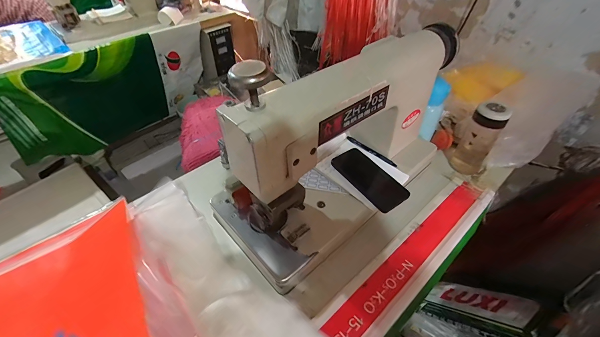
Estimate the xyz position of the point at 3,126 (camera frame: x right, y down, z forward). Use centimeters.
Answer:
(-124.1, -17.7, 118.6)

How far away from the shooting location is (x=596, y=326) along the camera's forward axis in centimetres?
58.6

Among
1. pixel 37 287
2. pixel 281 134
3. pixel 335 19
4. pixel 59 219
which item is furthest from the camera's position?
pixel 59 219

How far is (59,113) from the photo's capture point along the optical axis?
1292mm

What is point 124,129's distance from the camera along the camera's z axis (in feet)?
5.117

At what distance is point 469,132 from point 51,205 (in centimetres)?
165.5

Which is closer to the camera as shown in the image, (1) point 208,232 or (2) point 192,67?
(1) point 208,232

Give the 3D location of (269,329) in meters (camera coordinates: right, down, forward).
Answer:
(-0.030, 0.162, 0.285)

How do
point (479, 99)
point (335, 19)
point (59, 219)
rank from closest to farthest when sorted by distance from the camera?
point (479, 99) → point (335, 19) → point (59, 219)

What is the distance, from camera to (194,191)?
0.647 m

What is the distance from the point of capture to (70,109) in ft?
4.315

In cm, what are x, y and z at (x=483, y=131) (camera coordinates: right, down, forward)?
(38.6, -7.9, 59.5)

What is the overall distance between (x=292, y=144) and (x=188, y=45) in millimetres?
1409

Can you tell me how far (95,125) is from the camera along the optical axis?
4.747 feet

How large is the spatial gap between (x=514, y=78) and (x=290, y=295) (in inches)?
30.57

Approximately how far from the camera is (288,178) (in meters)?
0.417

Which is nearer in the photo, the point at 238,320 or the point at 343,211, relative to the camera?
the point at 238,320

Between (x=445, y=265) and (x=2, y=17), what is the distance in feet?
8.116

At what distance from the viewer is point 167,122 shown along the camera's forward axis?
1693mm

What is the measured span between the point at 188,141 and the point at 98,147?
0.832 meters

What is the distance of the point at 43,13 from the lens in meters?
1.666

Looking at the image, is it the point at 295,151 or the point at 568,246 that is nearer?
the point at 295,151

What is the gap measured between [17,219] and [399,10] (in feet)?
5.798
